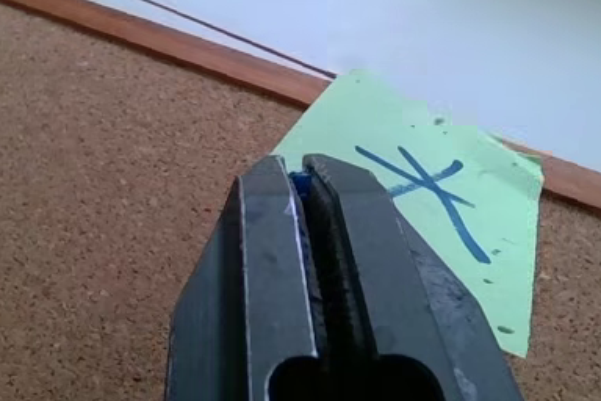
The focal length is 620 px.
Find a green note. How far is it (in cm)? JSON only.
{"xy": [429, 205], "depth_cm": 18.3}
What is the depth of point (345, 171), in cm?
8.6
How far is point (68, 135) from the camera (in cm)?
21.6
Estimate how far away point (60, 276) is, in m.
0.17
